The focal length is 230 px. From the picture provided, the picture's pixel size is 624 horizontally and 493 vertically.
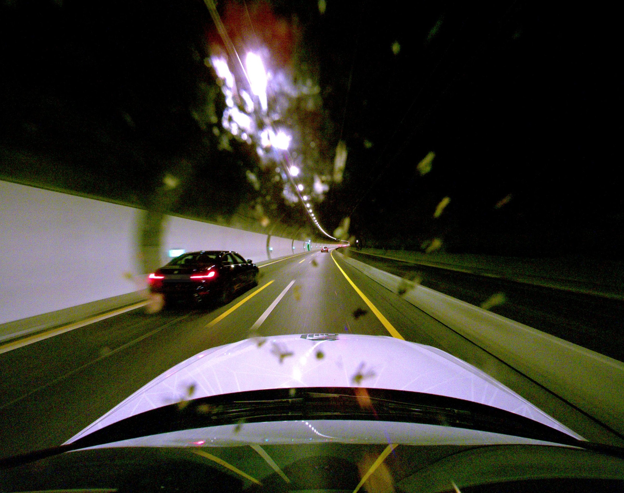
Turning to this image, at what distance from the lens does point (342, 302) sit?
20.6 feet

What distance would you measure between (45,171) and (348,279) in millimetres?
9956

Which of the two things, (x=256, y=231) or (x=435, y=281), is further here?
(x=256, y=231)

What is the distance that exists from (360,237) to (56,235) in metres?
62.5

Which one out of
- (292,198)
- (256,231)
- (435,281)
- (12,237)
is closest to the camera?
(12,237)

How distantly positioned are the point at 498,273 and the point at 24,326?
16.4 meters

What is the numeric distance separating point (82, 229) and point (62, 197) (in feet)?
3.38

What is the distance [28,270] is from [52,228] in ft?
3.70

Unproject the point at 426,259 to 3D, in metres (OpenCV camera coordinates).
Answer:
(10.18, 1.34, 21.54)

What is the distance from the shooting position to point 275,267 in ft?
58.6

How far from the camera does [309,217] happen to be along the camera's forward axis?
44675 mm

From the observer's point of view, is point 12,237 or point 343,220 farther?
point 343,220

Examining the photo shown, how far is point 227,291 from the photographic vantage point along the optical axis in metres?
7.76

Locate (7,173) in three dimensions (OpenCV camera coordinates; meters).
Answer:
(-6.59, -1.50, 4.98)

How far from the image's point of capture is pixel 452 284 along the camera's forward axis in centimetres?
892

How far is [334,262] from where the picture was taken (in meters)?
21.8

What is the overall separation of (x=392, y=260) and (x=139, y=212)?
2099 centimetres

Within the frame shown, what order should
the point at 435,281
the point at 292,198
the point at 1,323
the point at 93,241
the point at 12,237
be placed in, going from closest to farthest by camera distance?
the point at 1,323 → the point at 12,237 → the point at 93,241 → the point at 435,281 → the point at 292,198

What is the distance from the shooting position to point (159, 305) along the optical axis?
174 inches

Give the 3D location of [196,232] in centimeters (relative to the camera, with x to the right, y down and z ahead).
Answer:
(-662, -67, 1294)

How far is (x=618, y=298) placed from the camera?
20.9ft

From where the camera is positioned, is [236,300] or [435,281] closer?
[236,300]

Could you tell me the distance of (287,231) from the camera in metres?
39.3
